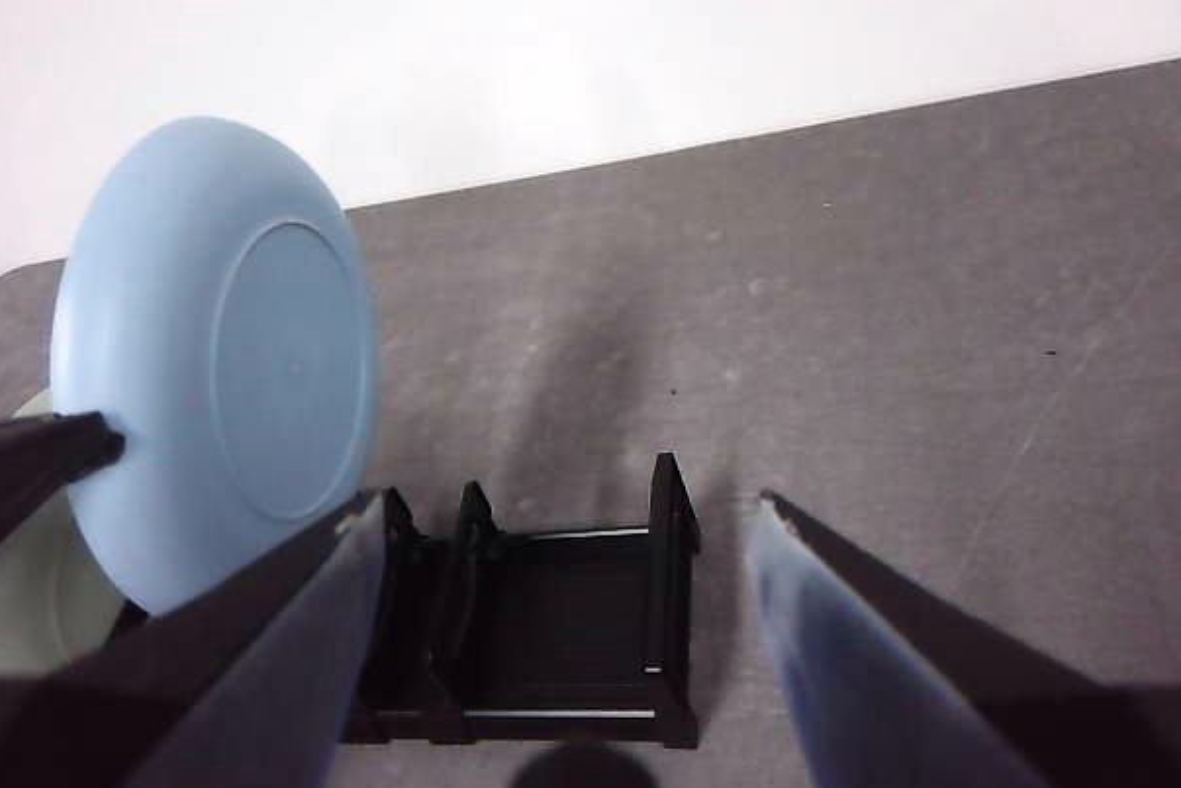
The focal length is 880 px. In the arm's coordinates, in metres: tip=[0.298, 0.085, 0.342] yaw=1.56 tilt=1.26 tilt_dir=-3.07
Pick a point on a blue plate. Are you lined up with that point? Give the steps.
Blue plate: at (210, 353)
Where the gripper would land if lowered vertically: below the image
Error right in the image ≈ -0.142 m
Error up in the image ≈ 0.146 m
Image right, in the arm's axes = (cos(yaw), sin(yaw)) = (cos(1.56), sin(1.56)) = (0.011, 1.000)
Image up, in the arm's axes = (-sin(yaw), cos(yaw)) = (-1.000, 0.011)
Move = error right * image right + error up * image up = -0.142 * (0.011, 1.000) + 0.146 * (-1.000, 0.011) = (-0.148, -0.140) m
New position = tip + move = (0.298, 0.085) + (-0.148, -0.140) = (0.150, -0.055) m
Distance to move = sqrt((-0.148)^2 + (-0.140)^2) = 0.204 m
Lined up (within 0.02 m)? 0.204 >= 0.02, so no
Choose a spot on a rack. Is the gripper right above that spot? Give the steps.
Rack: at (576, 610)
Where the gripper would land if lowered vertically: below the image
Error right in the image ≈ -0.072 m
Error up in the image ≈ 0.197 m
Image right, in the arm's axes = (cos(yaw), sin(yaw)) = (cos(1.56), sin(1.56)) = (0.011, 1.000)
Image up, in the arm's axes = (-sin(yaw), cos(yaw)) = (-1.000, 0.011)
Move = error right * image right + error up * image up = -0.072 * (0.011, 1.000) + 0.197 * (-1.000, 0.011) = (-0.198, -0.070) m
New position = tip + move = (0.298, 0.085) + (-0.198, -0.070) = (0.100, 0.015) m
Distance to move = sqrt((-0.198)^2 + (-0.070)^2) = 0.210 m
Lined up (within 0.02 m)? 0.210 >= 0.02, so no
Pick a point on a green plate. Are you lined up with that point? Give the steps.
Green plate: at (4, 589)
Where the gripper would land if lowered vertically: below the image
Error right in the image ≈ -0.306 m
Error up in the image ≈ 0.154 m
Image right, in the arm's axes = (cos(yaw), sin(yaw)) = (cos(1.56), sin(1.56)) = (0.011, 1.000)
Image up, in the arm's axes = (-sin(yaw), cos(yaw)) = (-1.000, 0.011)
Move = error right * image right + error up * image up = -0.306 * (0.011, 1.000) + 0.154 * (-1.000, 0.011) = (-0.157, -0.304) m
New position = tip + move = (0.298, 0.085) + (-0.157, -0.304) = (0.141, -0.219) m
Distance to move = sqrt((-0.157)^2 + (-0.304)^2) = 0.342 m
Lined up (within 0.02 m)? 0.342 >= 0.02, so no
